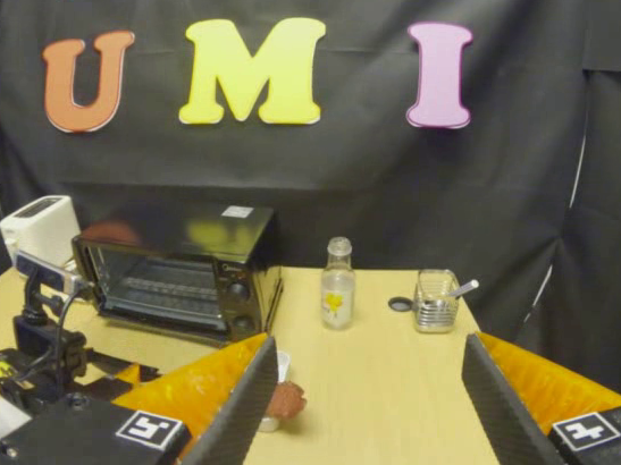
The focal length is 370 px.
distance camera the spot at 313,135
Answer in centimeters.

85.2 cm

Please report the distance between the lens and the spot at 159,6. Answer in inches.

28.8 in

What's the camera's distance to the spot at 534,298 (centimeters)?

97.6 cm

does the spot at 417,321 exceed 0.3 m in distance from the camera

Yes

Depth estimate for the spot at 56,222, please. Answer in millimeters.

772 mm

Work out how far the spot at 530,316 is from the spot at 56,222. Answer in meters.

1.416 m

